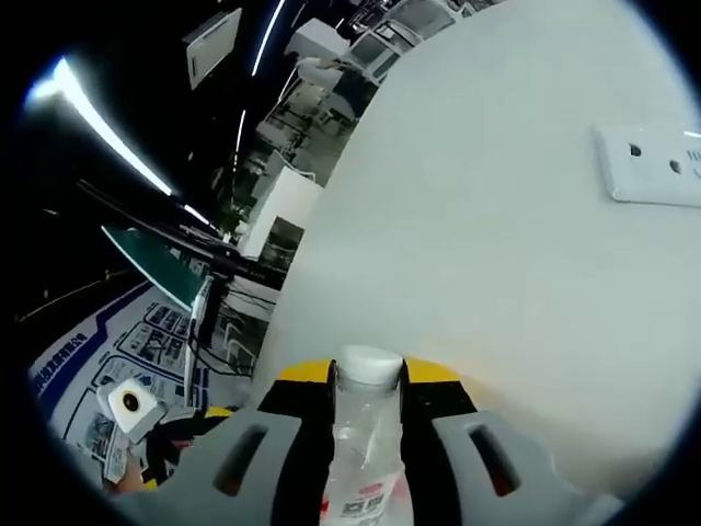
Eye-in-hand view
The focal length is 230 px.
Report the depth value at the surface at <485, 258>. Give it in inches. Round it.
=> 5 inches
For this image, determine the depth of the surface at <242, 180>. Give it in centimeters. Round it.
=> 421 centimeters
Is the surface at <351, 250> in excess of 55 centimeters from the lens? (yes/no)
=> no
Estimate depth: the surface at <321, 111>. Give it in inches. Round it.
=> 147 inches
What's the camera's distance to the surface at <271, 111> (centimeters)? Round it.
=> 390 centimeters
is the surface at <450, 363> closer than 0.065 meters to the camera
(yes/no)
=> no
